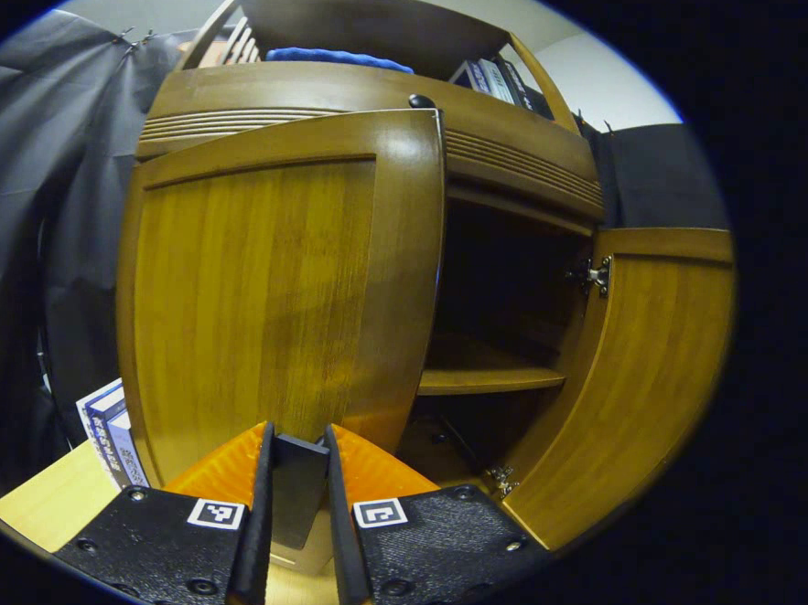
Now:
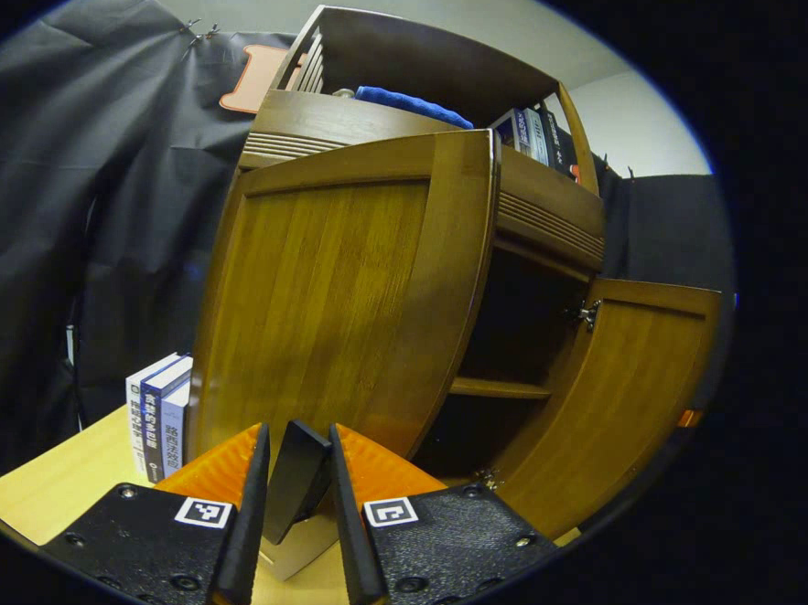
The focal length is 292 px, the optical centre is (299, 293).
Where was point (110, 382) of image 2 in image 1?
hidden
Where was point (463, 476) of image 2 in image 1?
[471, 477]
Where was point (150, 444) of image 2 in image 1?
[114, 467]
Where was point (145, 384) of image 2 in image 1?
[89, 407]
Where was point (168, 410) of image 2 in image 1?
[117, 433]
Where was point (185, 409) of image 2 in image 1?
[130, 432]
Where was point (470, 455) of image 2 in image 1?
[483, 457]
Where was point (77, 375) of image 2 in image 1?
[55, 400]
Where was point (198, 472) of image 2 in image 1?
on the gripper
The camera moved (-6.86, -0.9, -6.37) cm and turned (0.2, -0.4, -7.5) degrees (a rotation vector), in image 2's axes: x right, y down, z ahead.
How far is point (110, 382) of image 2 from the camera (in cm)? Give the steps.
Same point in image 1: hidden, so can't triangulate
Depth by eye ≈ 58.1 cm
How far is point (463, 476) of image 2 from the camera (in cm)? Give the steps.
Same point in image 1: (471, 477)
Lens distortion: too large to triangulate
Depth by eye ≈ 40.9 cm
